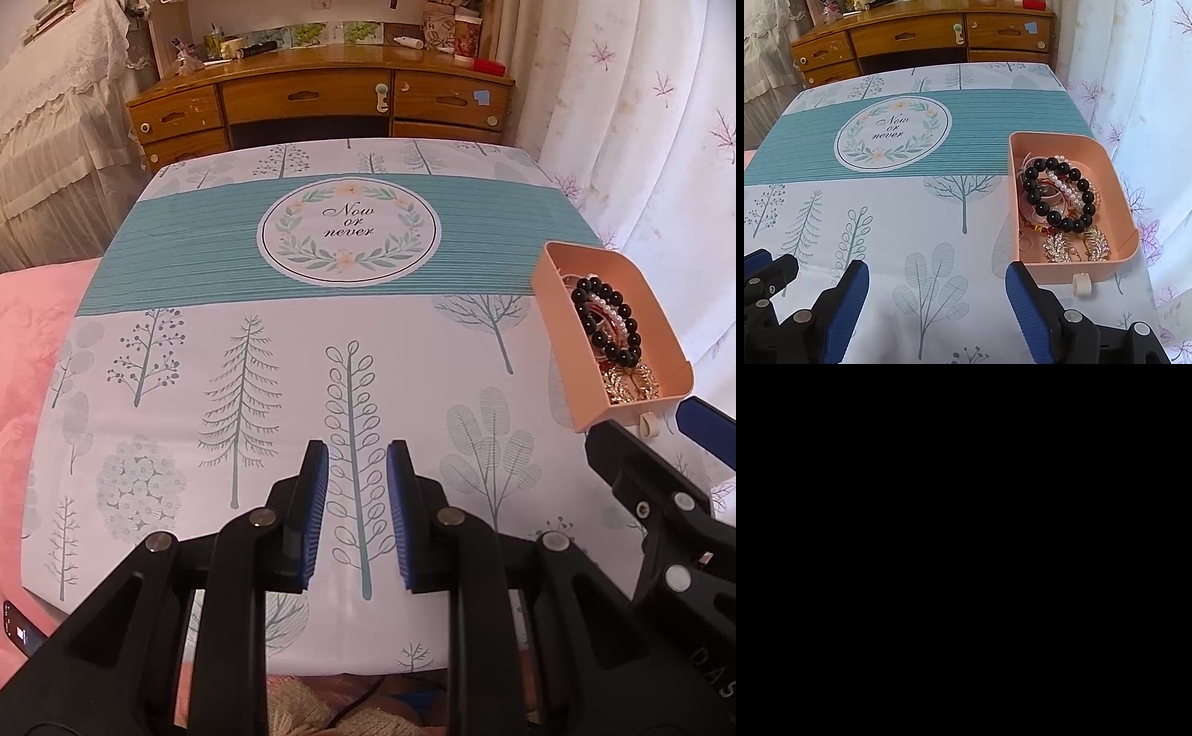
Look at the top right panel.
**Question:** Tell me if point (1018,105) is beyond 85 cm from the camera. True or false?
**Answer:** false

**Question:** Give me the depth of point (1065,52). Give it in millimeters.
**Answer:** The camera is 746 mm from point (1065,52).

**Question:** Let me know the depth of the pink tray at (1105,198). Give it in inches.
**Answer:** It's about 11 in away.

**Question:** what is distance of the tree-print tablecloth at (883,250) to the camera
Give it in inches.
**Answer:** Roughly 10 in.

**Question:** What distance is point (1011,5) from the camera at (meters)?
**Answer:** It's about 0.85 m away.

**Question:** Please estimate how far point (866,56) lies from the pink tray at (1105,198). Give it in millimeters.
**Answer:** Somewhere around 1094 mm.

